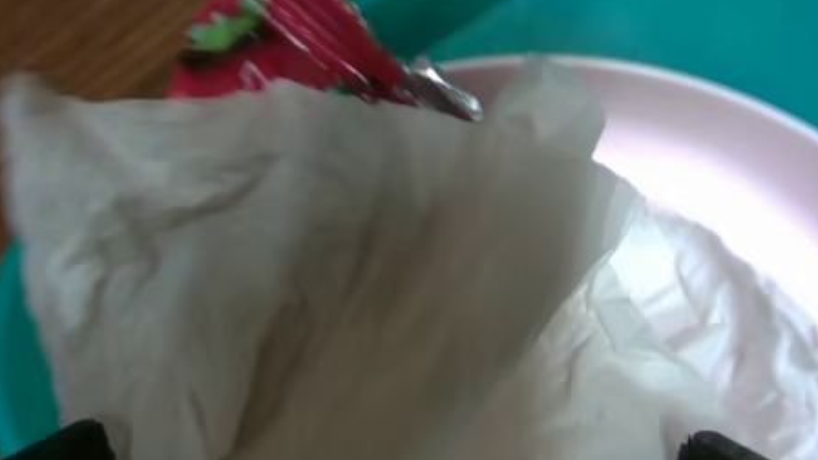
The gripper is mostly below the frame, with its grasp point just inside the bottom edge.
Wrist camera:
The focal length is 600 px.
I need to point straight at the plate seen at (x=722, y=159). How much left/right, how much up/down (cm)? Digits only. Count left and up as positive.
-6.0, +3.9
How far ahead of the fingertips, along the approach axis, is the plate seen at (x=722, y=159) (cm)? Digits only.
3.4
